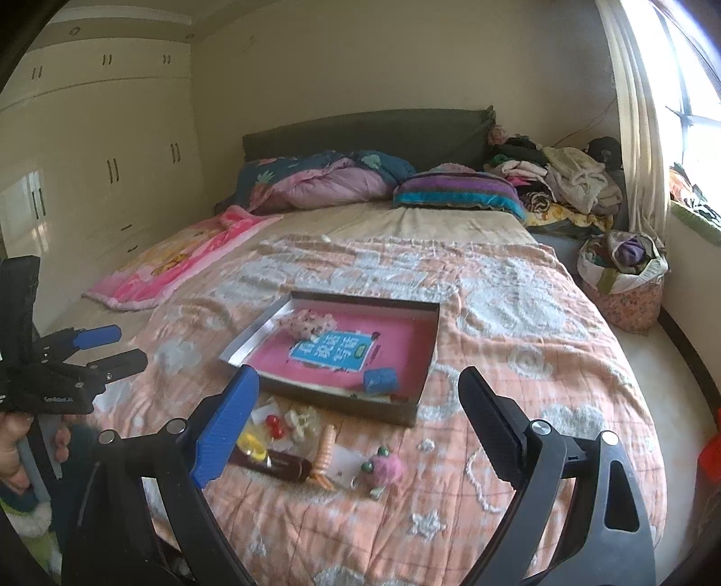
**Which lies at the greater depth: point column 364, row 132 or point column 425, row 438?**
Point column 364, row 132 is further away.

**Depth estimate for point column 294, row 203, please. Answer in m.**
About 1.43m.

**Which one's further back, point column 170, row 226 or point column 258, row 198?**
Point column 170, row 226 lies farther out.

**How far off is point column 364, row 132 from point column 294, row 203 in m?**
That's roughly 1.00m.

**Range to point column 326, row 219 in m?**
Point column 326, row 219 sits about 1.23m away.

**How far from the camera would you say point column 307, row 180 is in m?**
Maybe 1.39m.

